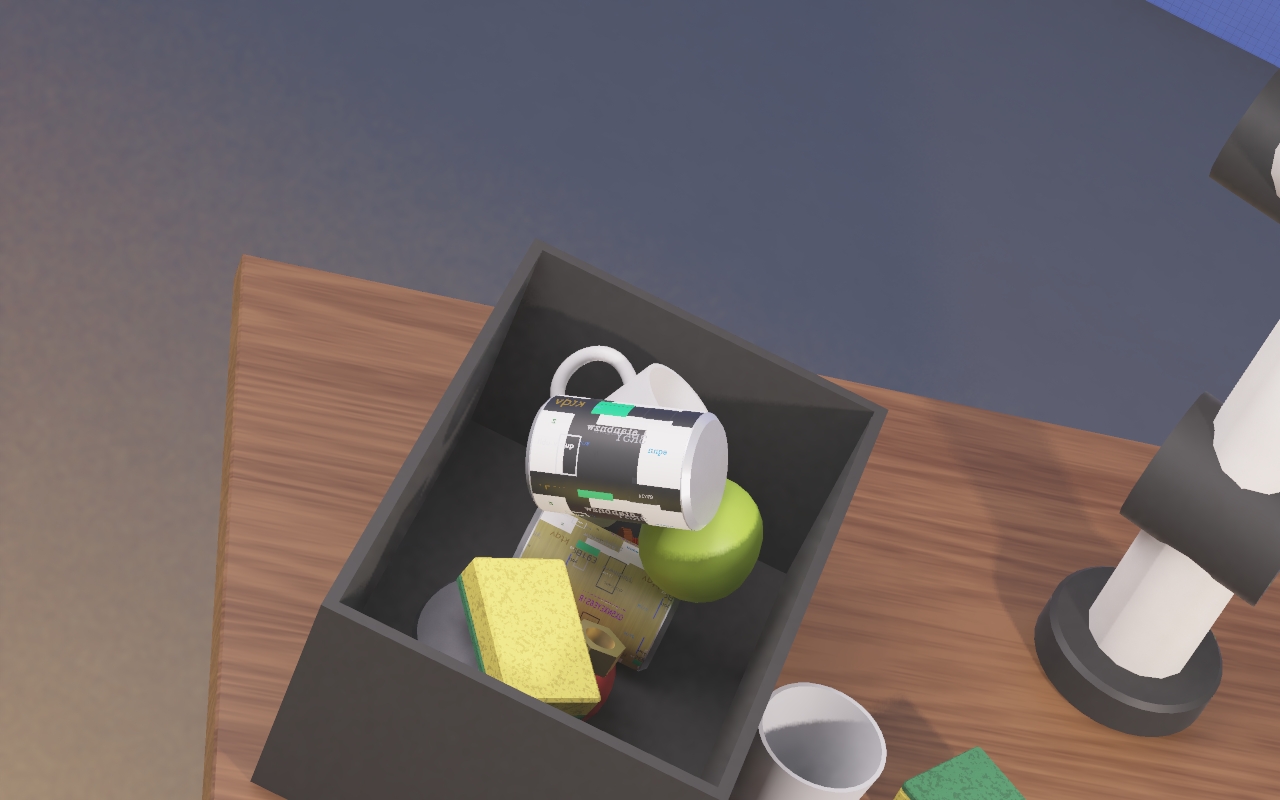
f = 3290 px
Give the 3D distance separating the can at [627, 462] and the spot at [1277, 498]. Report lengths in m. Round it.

It's about 0.4 m.

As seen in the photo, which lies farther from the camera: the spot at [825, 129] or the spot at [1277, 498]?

That's the spot at [825, 129].

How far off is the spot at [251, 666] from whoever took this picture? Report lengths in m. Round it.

Roughly 2.1 m.

